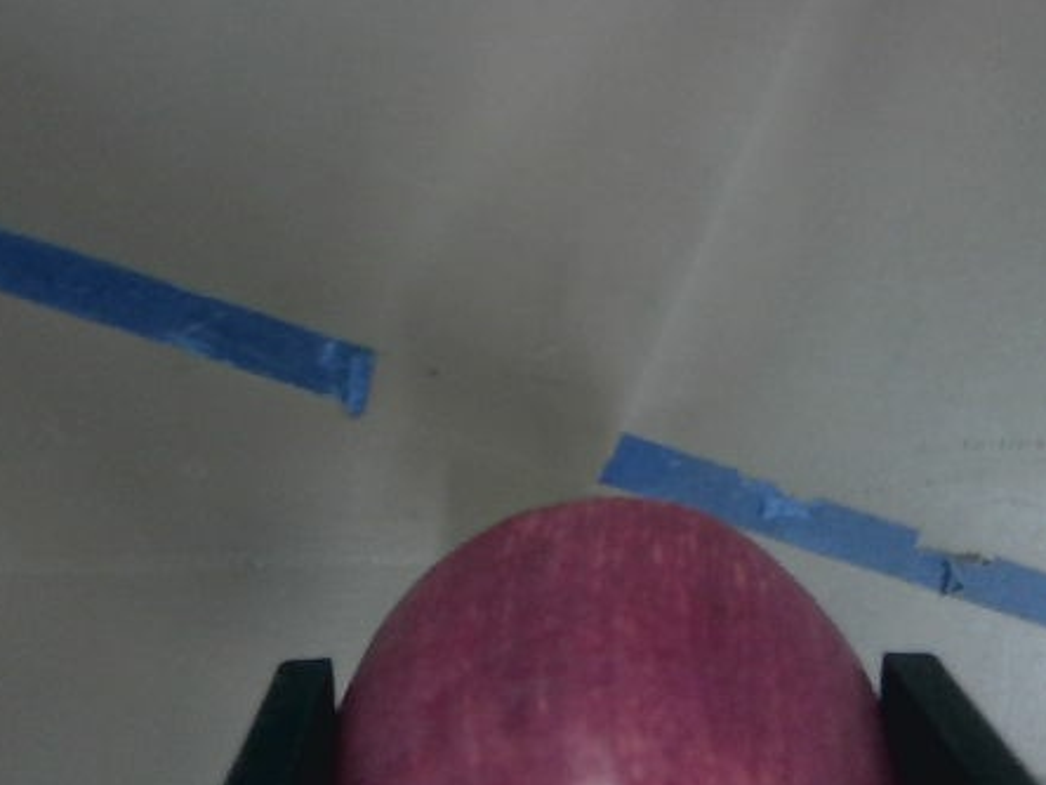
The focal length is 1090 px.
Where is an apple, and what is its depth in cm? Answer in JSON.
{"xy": [608, 687], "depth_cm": 12.5}
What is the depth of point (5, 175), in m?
0.165
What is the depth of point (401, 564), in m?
0.188
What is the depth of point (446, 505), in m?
0.186
